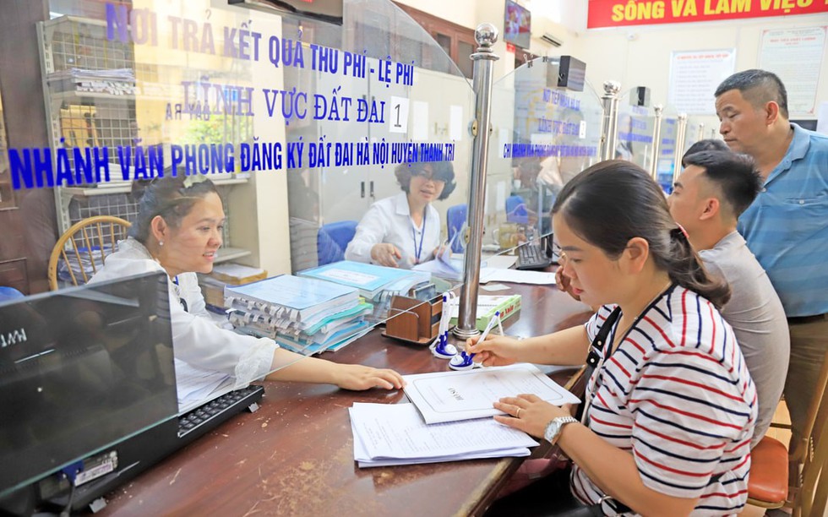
camera to the paper document located at (427, 441) distance pls
[meters]
1.22
I'd like to know the distance between the keyboard located at (217, 411) and the paper document located at (427, 441). [meters]
0.38
Estimate depth: the spot at pixel (208, 354). [meters]
1.24
Next: the spot at pixel (212, 121) or the spot at pixel (253, 346), which is closer to the camera?
spot at pixel (212, 121)
